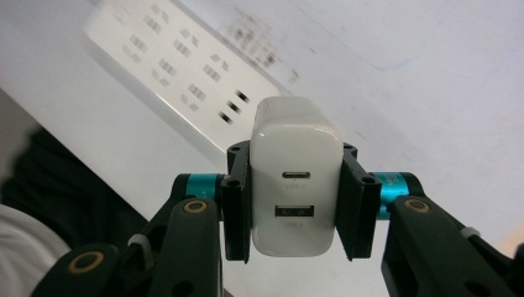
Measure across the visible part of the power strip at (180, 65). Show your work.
Physical size ≈ 8.5 cm
Edges: (156, 95), (208, 32)
Apparent size = √((208 - 156)² + (95 - 32)²) = 82 px
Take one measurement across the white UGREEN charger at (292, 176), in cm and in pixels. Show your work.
Physical size ≈ 3.0 cm
Edges: (252, 176), (339, 176)
Apparent size = 339 - 252 = 87 px
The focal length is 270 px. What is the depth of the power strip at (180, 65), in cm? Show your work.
Distance = focal length · physical size / apparent size = 270 · 8.5 / 82 = 28.0 cm
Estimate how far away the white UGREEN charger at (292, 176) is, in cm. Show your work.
Distance = focal length · physical size / apparent size = 270 · 3.0 / 87 = 9.3 cm
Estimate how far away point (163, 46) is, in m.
0.28
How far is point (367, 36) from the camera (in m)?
0.28
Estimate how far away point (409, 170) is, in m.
0.28
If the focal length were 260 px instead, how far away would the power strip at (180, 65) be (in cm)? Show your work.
Distance = focal length · physical size / apparent size = 260 · 8.5 / 82 = 27.0 cm
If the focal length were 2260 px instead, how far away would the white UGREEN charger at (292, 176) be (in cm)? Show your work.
Distance = focal length · physical size / apparent size = 2260 · 3.0 / 87 = 77.9 cm
